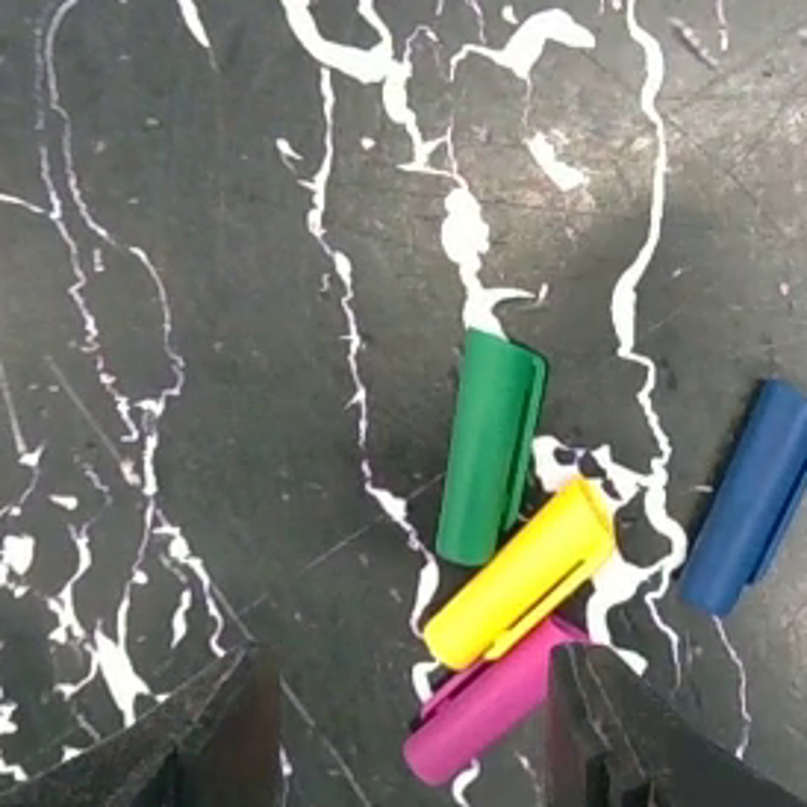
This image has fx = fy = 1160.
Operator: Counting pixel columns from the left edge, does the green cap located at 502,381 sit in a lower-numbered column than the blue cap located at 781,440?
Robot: yes
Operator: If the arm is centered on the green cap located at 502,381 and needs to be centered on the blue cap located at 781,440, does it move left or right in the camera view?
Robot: right
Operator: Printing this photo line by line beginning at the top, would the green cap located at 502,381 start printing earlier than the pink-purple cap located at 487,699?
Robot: yes
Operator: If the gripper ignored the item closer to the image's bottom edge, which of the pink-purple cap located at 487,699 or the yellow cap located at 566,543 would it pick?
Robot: the yellow cap
